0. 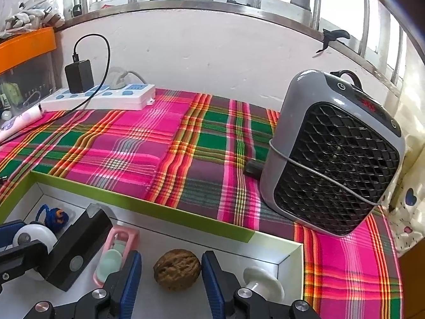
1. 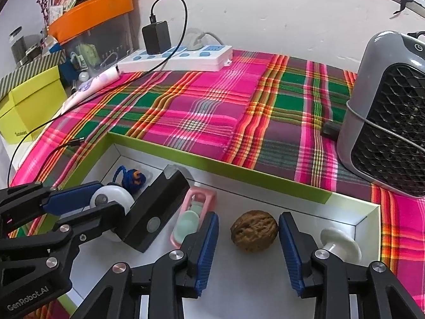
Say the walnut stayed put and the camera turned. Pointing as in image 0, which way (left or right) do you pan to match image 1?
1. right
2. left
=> 2
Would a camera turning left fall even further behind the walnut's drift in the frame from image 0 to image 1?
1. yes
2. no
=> 1
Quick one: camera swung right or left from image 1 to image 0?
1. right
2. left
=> 1
